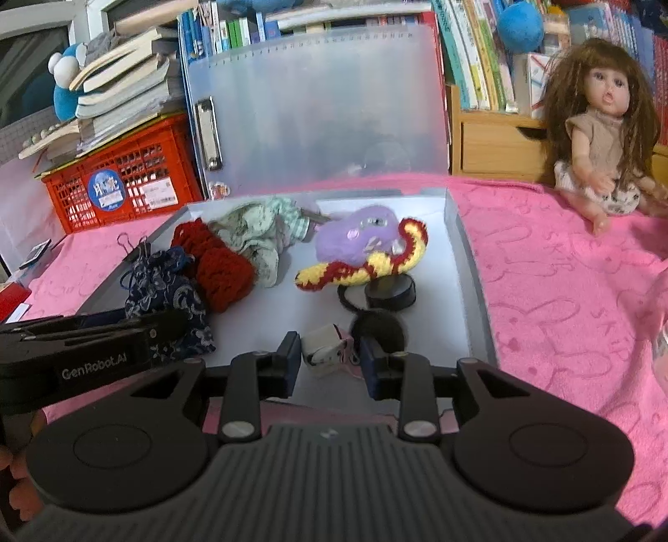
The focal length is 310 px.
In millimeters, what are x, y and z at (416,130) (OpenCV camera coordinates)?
(109, -170, 356)

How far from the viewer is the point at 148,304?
0.182 m

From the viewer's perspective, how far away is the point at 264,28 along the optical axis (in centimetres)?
32.6

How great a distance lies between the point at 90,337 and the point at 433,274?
0.224 m

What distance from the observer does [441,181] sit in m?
0.361

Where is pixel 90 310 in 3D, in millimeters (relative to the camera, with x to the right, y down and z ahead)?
(-210, 40, 211)

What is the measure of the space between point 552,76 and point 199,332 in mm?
496

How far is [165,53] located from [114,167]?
0.678 feet

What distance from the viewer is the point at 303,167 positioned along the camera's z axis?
15.58 inches

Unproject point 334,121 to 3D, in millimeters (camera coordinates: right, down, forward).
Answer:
(6, -183, 367)

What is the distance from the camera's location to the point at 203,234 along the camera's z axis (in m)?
0.241

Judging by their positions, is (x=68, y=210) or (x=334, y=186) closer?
(x=334, y=186)

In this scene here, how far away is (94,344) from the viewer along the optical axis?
95mm

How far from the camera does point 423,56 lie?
1.008 ft

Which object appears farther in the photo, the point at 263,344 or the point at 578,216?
the point at 578,216

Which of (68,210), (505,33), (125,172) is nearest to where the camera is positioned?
(505,33)

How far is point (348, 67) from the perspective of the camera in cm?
33.0

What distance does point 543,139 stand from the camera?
0.334 metres

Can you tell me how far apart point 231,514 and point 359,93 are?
40.4cm

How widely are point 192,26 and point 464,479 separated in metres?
0.488

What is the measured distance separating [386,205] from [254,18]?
12.79 inches

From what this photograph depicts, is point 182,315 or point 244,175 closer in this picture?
point 182,315

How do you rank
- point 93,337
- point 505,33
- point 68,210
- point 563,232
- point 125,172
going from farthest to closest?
1. point 68,210
2. point 125,172
3. point 505,33
4. point 563,232
5. point 93,337
